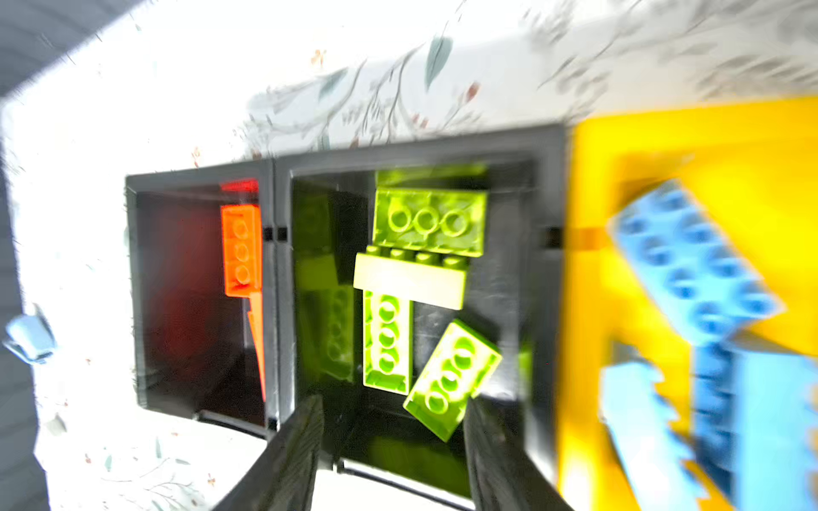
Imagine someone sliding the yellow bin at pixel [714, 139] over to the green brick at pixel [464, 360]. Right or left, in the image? left
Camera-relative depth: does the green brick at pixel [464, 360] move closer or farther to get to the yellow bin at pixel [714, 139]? closer
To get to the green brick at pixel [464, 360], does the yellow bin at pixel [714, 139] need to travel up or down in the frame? down
